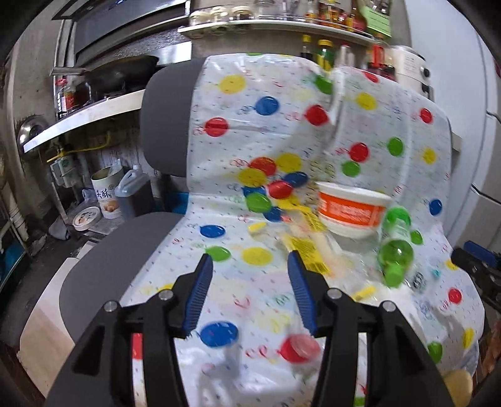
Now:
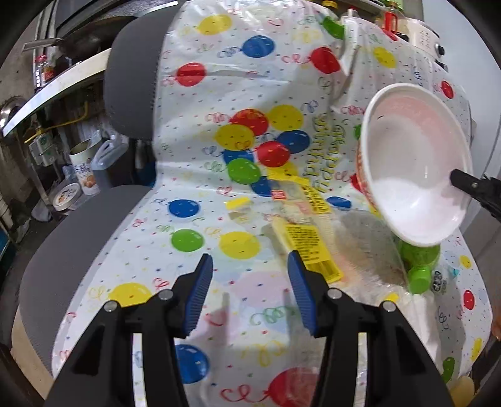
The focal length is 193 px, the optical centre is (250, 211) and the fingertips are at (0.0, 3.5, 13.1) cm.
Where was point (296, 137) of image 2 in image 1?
[297, 177]
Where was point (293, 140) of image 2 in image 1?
[295, 179]
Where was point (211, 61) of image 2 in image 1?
[232, 117]
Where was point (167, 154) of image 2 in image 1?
[198, 189]
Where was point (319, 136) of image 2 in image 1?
[314, 174]
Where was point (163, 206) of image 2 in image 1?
[196, 229]
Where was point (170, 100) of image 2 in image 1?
[200, 147]
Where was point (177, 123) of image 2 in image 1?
[206, 165]
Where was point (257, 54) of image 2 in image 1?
[266, 113]
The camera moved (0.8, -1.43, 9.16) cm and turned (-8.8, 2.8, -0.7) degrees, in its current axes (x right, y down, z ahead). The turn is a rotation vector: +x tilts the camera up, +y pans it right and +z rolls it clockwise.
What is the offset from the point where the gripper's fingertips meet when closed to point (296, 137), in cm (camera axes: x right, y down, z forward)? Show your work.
Match in image 1: (297, 177)
Lens distortion: small
Without the rotation = (297, 177) rotated by (8.8, -2.8, 0.7) degrees = (289, 146)
Shift in y = 146 - 137 = 9 px, too small to triangulate
Depth by eye ≈ 25.3 cm
Right of the camera ≈ 6.5 cm
Down from the camera ≈ -10.4 cm
Offset = (right, down, depth) - fingertips = (6.5, -10.4, 25.3) - (0.0, 3.5, 13.1) = (6.5, -13.9, 12.2) cm
Between the fingers? no
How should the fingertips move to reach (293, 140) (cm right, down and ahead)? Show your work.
Match in image 1: (295, 179)
Lens distortion: small
Without the rotation = (295, 179) rotated by (8.8, -2.8, 0.7) degrees = (287, 149)
Shift in y = 149 - 140 = 9 px, too small to triangulate
Depth by eye ≈ 25.6 cm
Right of the camera ≈ 6.1 cm
Down from the camera ≈ -10.1 cm
Offset = (right, down, depth) - fingertips = (6.1, -10.1, 25.6) - (0.0, 3.5, 13.1) = (6.1, -13.6, 12.5) cm
Between the fingers? no
